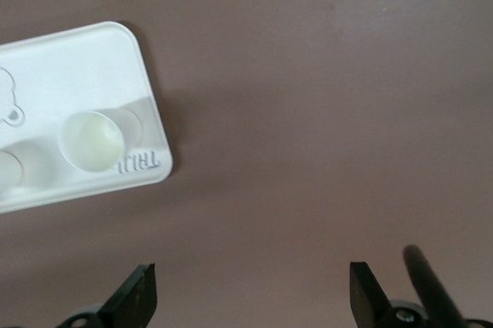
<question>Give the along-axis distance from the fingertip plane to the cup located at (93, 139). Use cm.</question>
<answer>27.4 cm</answer>
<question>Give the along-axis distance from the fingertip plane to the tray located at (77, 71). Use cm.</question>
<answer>29.1 cm</answer>
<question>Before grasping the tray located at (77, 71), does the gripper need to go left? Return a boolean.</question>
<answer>true</answer>
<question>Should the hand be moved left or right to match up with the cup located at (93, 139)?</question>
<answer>left</answer>
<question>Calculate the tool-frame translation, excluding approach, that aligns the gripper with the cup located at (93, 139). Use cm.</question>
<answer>left 22.4 cm; up 4.0 cm</answer>
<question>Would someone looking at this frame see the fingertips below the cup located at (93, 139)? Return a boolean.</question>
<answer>true</answer>
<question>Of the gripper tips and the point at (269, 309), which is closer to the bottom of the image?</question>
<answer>the point at (269, 309)</answer>
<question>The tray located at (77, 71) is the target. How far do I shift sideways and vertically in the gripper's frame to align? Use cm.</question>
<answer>left 24.9 cm; up 13.0 cm</answer>
